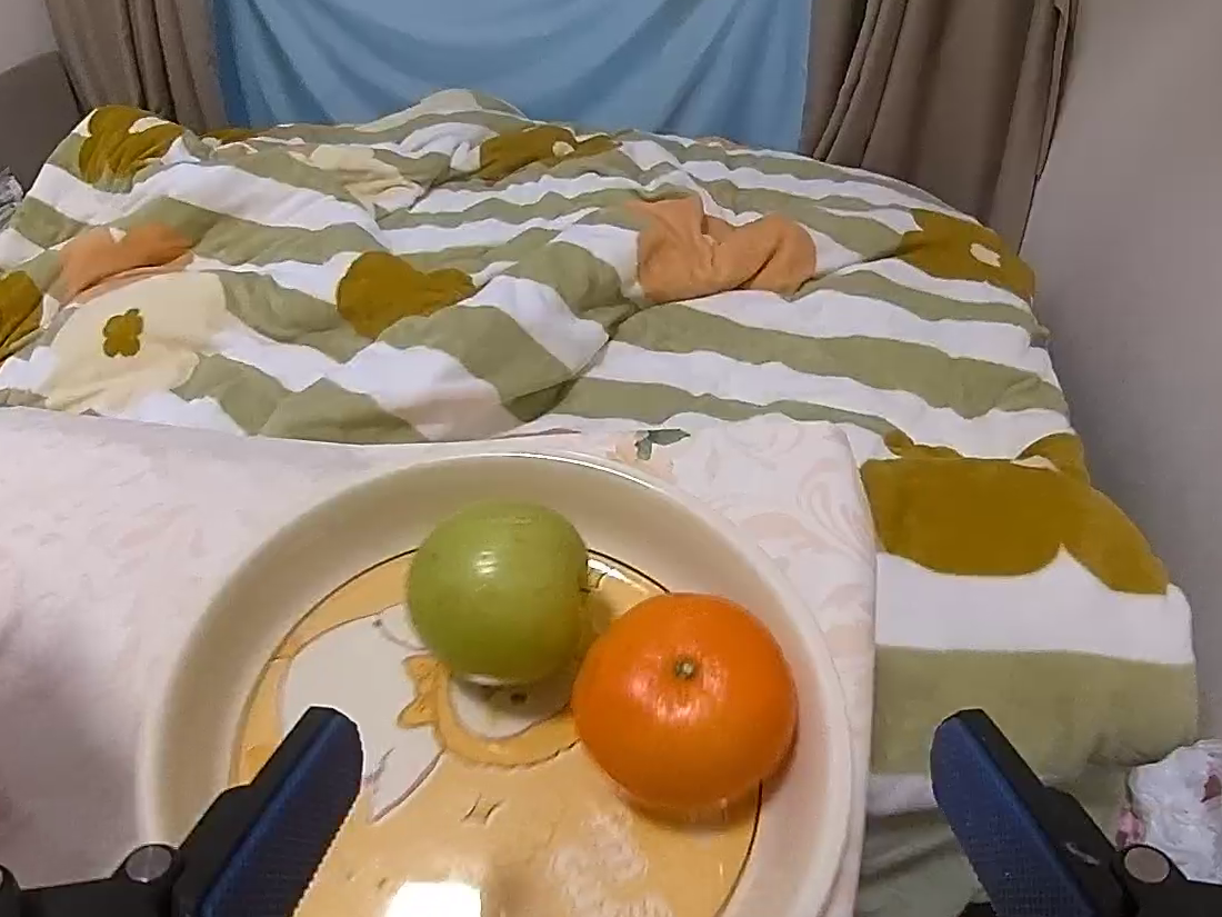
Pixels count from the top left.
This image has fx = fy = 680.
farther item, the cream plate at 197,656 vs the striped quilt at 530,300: The striped quilt.
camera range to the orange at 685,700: 6in.
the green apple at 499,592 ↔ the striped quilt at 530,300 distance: 19in.
